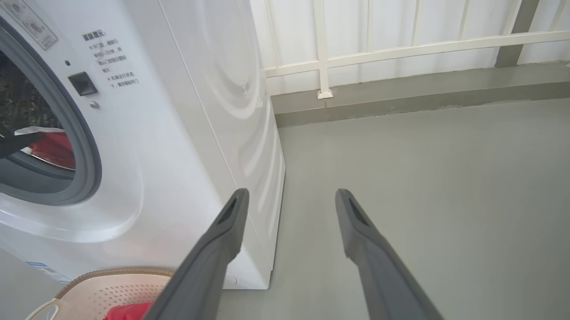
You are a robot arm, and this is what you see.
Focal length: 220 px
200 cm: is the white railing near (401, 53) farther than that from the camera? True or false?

false

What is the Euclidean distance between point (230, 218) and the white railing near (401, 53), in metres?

about 1.235 m

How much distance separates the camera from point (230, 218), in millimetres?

about 87 mm

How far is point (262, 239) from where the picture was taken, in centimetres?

about 46.7 cm

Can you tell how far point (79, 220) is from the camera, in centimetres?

about 39.3 cm

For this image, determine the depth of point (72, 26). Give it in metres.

about 0.174 m

